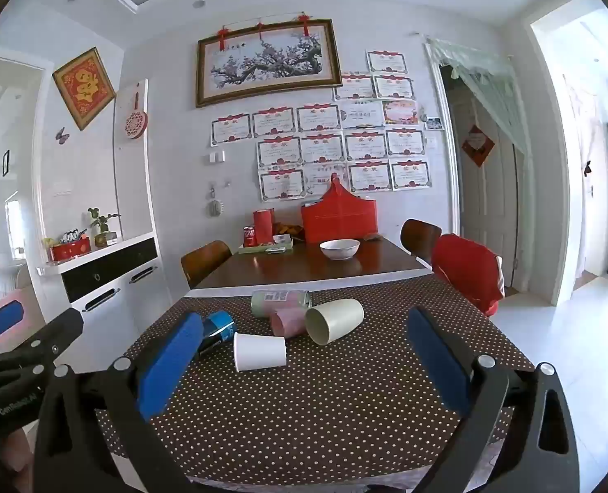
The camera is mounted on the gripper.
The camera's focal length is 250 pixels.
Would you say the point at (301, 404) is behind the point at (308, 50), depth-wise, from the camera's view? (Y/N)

N

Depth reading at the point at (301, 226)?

About 1.6 metres

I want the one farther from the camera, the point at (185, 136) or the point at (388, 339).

The point at (185, 136)

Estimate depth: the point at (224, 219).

About 1.6 metres

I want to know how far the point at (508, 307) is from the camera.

About 1.6 metres

